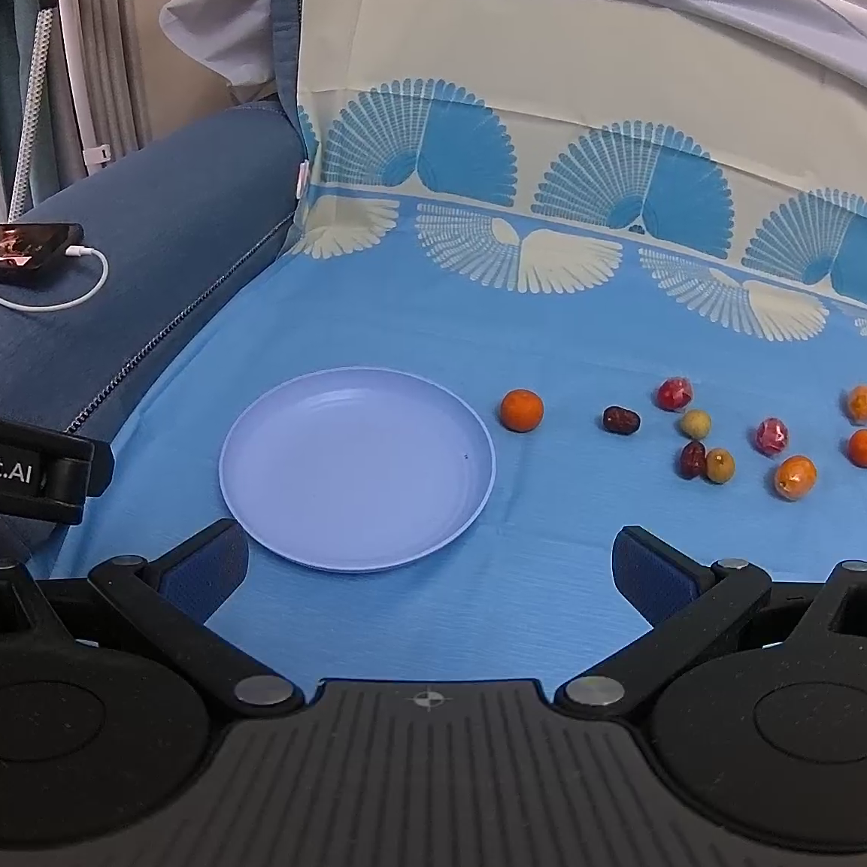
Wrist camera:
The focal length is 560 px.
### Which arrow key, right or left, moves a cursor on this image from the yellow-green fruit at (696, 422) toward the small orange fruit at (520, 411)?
left

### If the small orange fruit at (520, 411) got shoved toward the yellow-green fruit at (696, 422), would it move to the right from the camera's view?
yes

